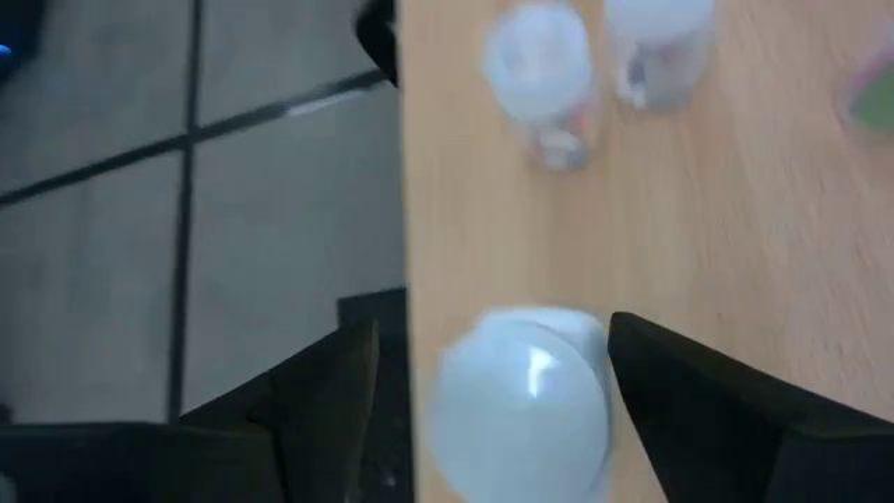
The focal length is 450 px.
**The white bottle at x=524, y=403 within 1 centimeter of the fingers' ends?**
nope

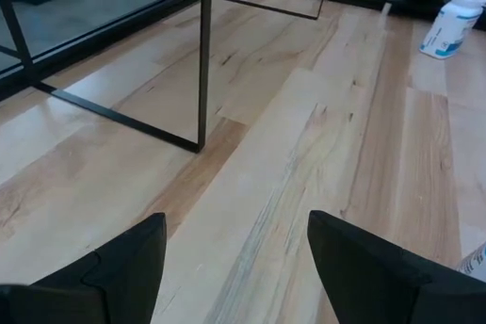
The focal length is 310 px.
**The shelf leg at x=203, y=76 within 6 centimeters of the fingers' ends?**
nope

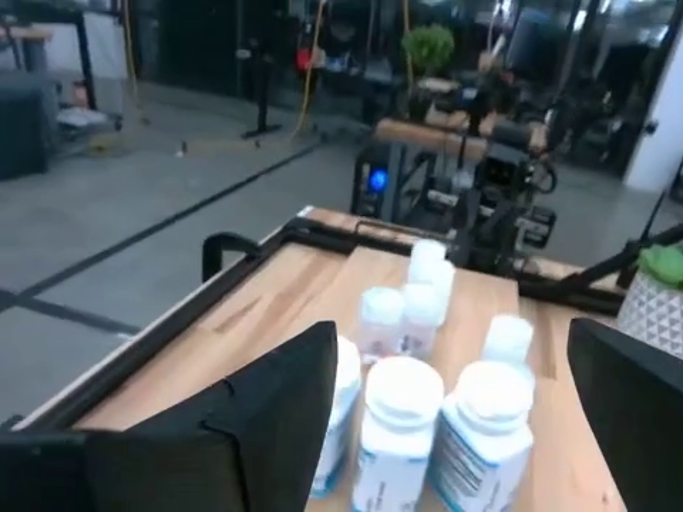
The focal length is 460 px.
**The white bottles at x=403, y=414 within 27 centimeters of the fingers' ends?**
yep

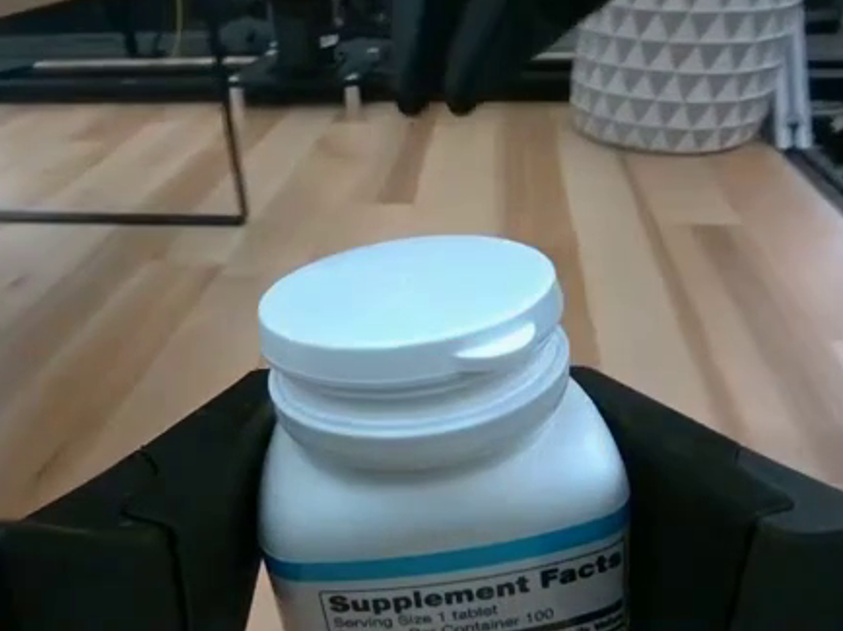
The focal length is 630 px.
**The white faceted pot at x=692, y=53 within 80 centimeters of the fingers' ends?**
yep

